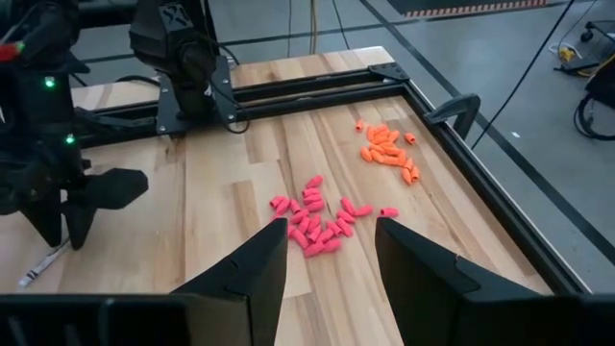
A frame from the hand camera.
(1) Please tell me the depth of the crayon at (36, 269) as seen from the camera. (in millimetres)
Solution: around 355mm
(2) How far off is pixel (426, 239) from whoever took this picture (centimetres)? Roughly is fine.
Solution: around 9cm
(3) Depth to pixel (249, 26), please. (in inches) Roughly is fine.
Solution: around 104in
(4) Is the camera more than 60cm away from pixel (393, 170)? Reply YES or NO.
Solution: NO
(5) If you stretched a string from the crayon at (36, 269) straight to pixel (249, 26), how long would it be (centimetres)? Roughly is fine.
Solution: around 268cm
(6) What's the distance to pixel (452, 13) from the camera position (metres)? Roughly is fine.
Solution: around 2.88m
